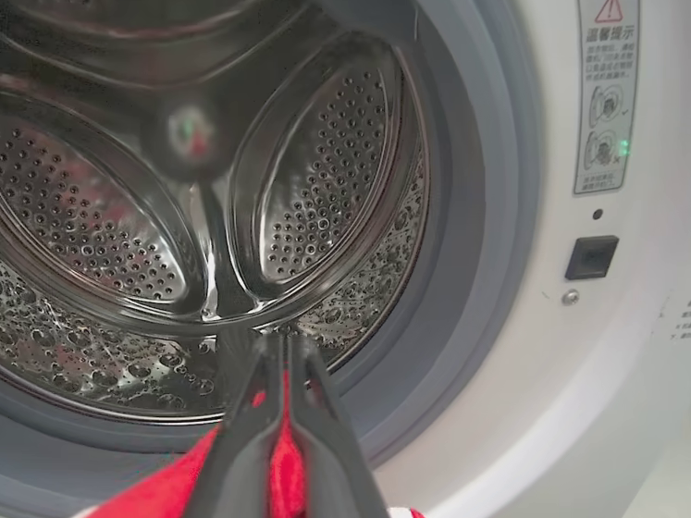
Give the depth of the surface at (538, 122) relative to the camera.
19.7 centimetres.
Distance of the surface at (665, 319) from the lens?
24.3 centimetres.
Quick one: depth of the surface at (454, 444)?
26.6 centimetres.
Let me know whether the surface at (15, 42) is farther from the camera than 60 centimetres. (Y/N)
N.
